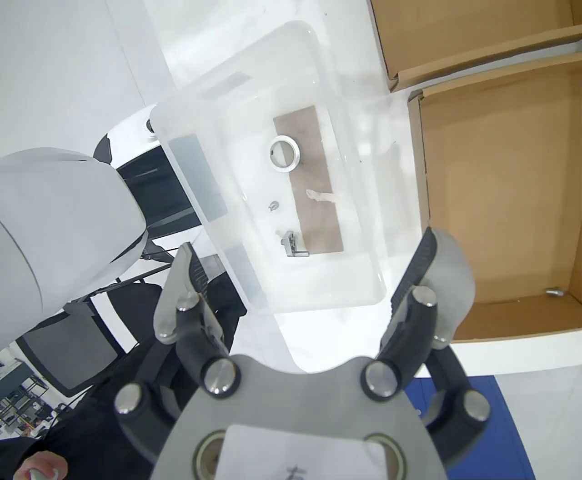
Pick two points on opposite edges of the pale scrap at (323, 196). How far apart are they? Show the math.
Real size ≈ 4.5 cm
Edge pixels: (306, 194), (336, 199)
Apparent size = sqrt((336 - 306)^2 + (199 - 194)^2) = 30 px
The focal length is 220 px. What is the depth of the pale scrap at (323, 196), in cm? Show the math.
Distance = focal length * real size / apparent size = 220 * 4.5 / 30 = 33.0 cm
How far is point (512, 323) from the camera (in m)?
0.285
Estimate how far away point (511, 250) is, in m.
0.293
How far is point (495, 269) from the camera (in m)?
0.308
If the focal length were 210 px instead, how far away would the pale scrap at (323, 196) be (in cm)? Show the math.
Distance = focal length * real size / apparent size = 210 * 4.5 / 30 = 31.5 cm
